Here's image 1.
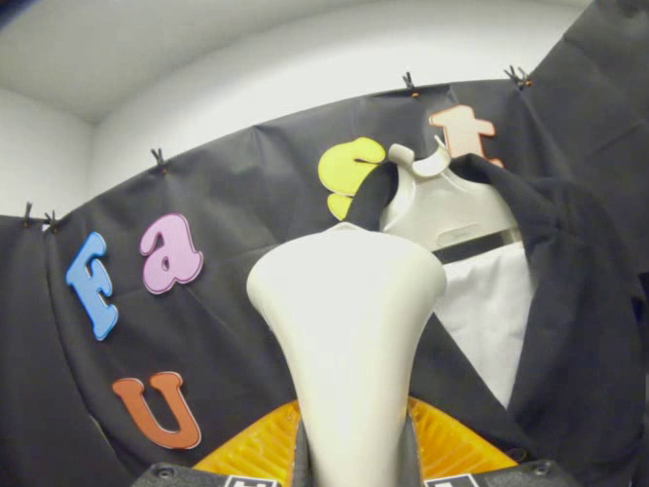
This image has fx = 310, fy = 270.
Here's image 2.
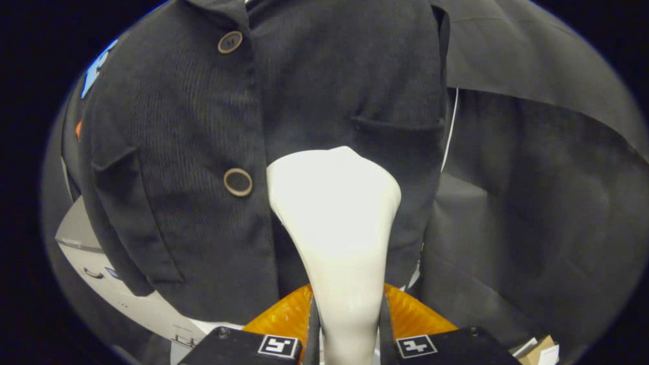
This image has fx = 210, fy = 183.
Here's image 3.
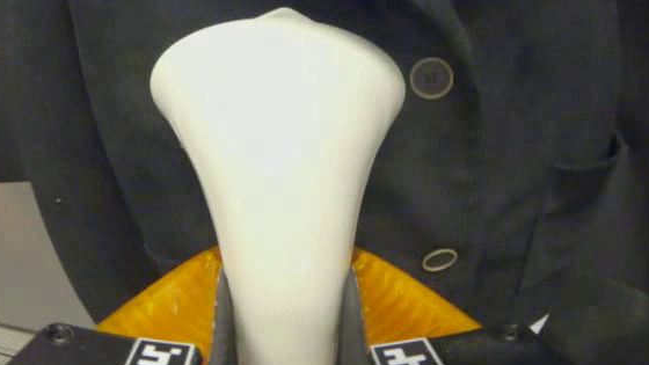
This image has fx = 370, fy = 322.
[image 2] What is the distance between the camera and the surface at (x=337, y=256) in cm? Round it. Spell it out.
eleven centimetres
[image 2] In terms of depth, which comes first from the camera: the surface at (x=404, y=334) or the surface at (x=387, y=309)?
the surface at (x=404, y=334)
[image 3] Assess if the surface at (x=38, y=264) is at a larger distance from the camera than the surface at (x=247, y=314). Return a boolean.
true
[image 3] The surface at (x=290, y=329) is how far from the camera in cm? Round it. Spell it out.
eleven centimetres
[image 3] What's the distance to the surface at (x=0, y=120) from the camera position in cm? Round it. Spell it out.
fifty-one centimetres
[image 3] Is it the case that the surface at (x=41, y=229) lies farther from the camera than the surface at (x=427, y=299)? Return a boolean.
true
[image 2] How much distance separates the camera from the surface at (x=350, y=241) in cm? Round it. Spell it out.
eleven centimetres
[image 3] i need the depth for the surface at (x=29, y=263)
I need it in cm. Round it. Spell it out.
twenty-nine centimetres
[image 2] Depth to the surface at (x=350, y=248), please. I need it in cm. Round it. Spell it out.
eleven centimetres
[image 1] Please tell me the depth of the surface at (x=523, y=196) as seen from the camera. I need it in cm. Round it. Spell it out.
twenty-four centimetres
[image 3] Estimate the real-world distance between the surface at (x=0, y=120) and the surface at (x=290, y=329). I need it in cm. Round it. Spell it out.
seventy-five centimetres
